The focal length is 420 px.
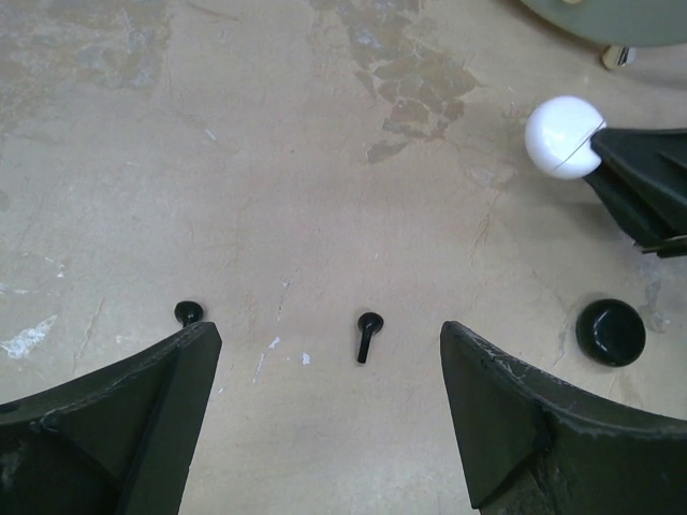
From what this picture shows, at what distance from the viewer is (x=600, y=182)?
0.258 m

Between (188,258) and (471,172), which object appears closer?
(188,258)

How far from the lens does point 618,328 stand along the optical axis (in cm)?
29.3

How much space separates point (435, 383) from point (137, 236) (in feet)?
0.689

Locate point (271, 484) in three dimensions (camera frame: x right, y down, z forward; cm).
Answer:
(-4.6, 13.2, 24.4)

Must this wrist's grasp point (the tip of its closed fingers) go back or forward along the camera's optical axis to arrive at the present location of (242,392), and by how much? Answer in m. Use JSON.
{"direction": "forward", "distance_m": 0.101}

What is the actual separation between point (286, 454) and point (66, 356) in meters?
0.137

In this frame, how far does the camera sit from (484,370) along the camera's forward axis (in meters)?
0.100

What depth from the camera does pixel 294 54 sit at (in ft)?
0.967

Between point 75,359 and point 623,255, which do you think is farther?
point 623,255

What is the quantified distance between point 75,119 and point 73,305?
0.114 meters

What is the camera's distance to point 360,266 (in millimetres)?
279

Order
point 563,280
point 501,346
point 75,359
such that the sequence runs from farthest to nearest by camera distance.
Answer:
1. point 563,280
2. point 501,346
3. point 75,359

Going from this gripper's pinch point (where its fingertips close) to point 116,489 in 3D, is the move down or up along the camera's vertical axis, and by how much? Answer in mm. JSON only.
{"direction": "down", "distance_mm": 21}

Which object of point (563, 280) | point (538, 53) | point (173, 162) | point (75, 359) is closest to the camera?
point (75, 359)

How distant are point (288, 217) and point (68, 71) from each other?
16.4 cm

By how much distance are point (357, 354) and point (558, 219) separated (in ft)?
0.623

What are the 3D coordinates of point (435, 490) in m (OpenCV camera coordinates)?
(0.055, 0.147, 0.265)

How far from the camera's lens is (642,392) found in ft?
1.023

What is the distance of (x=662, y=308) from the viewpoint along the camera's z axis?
0.329m

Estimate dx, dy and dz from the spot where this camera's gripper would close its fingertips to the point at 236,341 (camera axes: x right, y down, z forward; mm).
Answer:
(-60, 24, 105)

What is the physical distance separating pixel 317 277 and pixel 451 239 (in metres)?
0.100

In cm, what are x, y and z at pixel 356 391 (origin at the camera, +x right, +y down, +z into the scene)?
(0.5, 8.2, 26.5)

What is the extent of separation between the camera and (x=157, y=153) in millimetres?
262

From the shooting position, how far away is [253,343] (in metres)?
0.256

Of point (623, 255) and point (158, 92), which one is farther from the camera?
point (623, 255)

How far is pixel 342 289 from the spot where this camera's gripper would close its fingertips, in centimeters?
12.6
